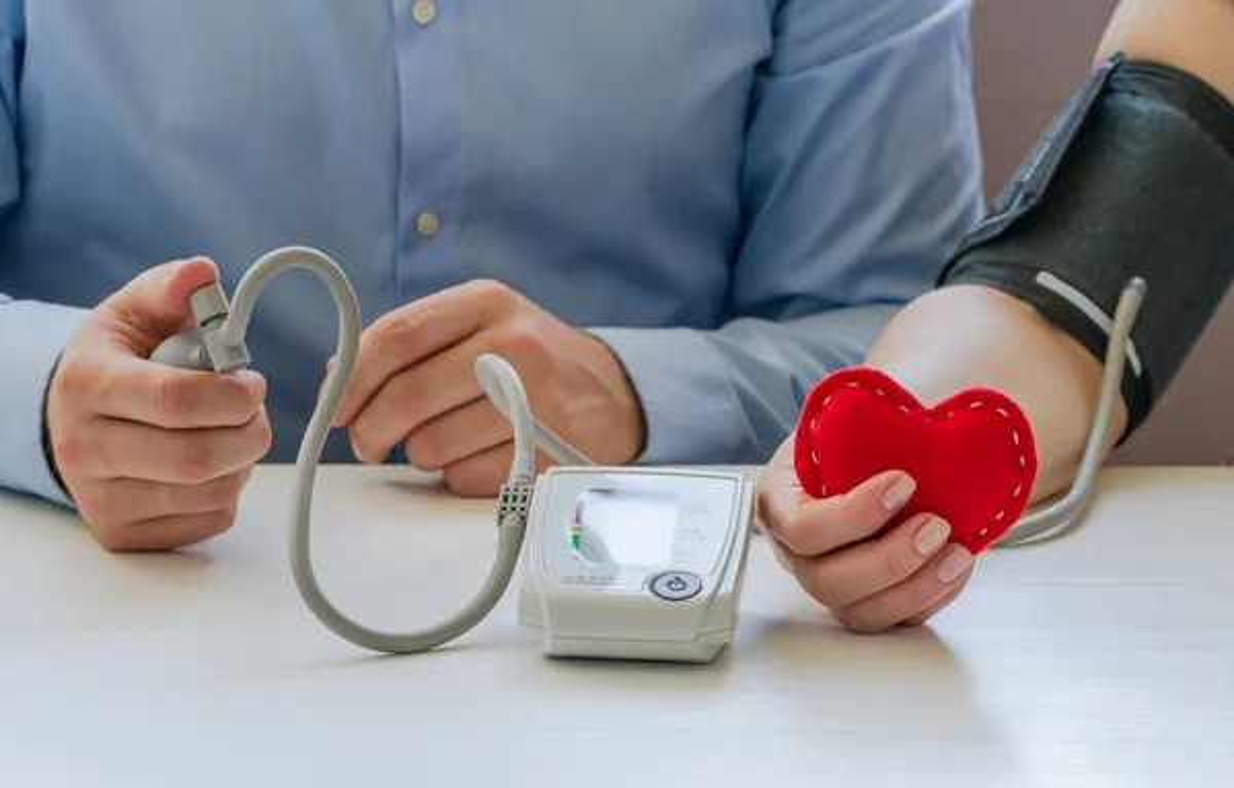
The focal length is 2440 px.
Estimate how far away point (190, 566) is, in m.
1.218
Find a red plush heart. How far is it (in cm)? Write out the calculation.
Location: (924, 447)
Opposite edges: (803, 416), (1033, 482)
Size in the image = √((1033 - 803)² + (482 - 416)²) = 239 px
Actual size ≈ 10.5 cm
Distance = focal length · actual size / size in the image = 2440 · 10.5 / 239 = 107.2 cm
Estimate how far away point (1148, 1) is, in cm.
147.4
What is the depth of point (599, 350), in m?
1.526
